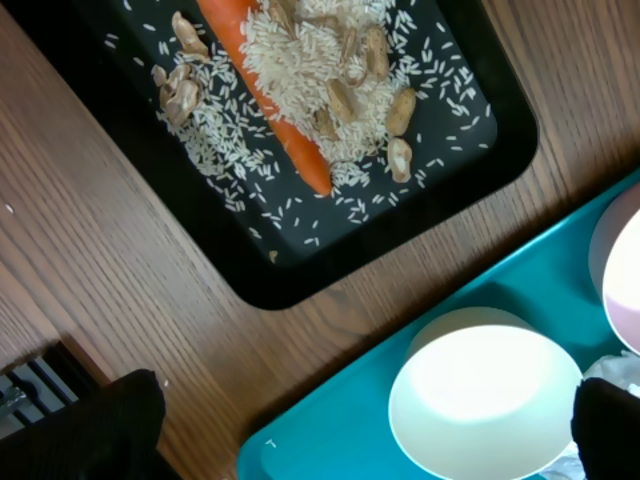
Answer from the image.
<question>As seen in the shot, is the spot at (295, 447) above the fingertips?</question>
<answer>No.</answer>
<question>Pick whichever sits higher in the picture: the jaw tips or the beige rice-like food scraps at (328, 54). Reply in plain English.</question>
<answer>The beige rice-like food scraps at (328, 54) is higher in the picture.</answer>
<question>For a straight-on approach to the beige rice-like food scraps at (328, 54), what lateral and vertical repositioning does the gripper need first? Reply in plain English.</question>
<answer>Needs 2.0 centimetres left and 6.1 centimetres up to point at the beige rice-like food scraps at (328, 54).</answer>
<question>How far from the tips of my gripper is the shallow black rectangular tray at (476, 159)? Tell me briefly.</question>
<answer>Close to 19.2 centimetres.</answer>
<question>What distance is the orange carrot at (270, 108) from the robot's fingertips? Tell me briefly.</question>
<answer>I estimate 17.5 centimetres.</answer>
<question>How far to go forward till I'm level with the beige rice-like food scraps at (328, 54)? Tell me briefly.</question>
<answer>The beige rice-like food scraps at (328, 54): 16.7 centimetres.</answer>
